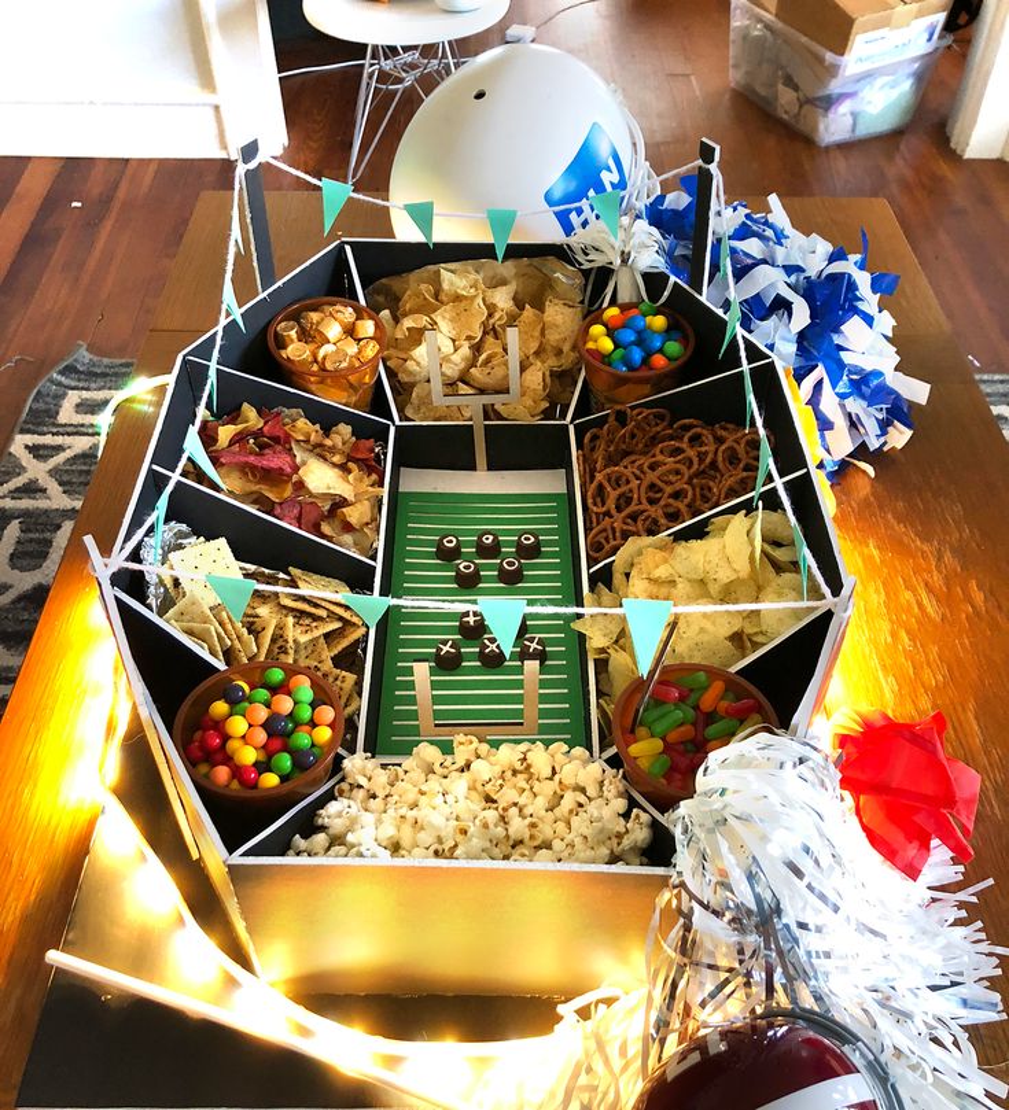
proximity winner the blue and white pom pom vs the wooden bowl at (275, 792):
wooden bowl
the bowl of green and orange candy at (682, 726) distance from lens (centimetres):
117.4
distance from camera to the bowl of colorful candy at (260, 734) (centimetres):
116.5
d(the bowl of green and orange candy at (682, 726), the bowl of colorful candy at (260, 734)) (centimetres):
30.0
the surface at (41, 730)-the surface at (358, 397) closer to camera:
surface at (41, 730)
